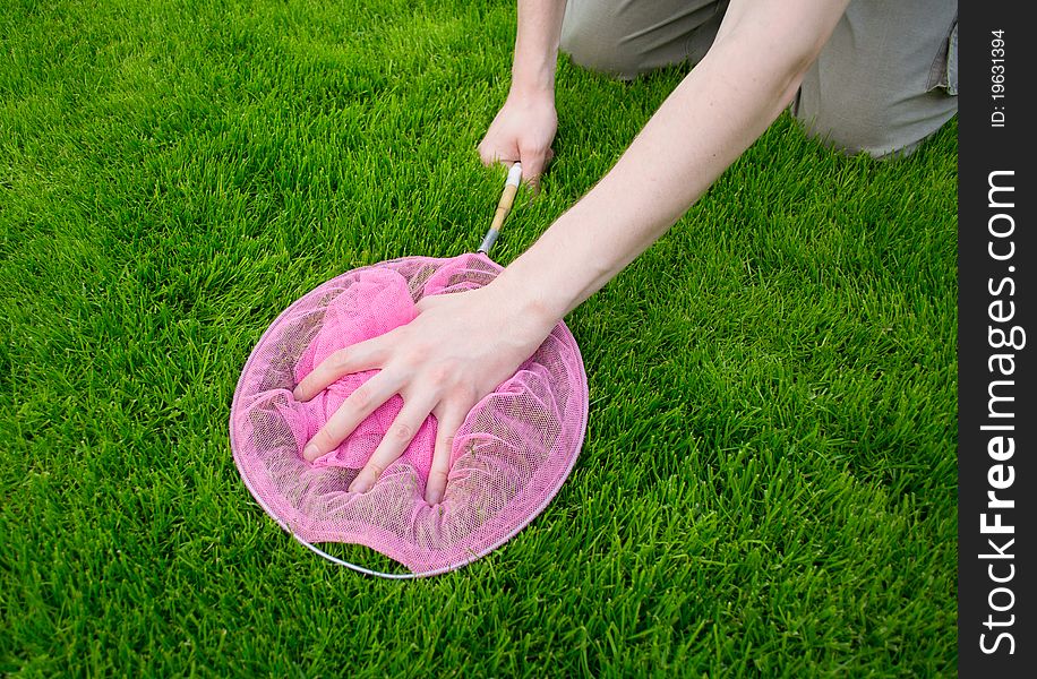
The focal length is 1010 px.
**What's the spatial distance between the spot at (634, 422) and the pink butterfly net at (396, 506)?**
21.6 centimeters

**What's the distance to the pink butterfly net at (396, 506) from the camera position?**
73.6 centimeters

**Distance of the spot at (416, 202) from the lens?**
98.8 centimeters

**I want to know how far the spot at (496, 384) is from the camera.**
77.4 centimeters

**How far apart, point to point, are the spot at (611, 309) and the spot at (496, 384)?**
18.8 centimeters

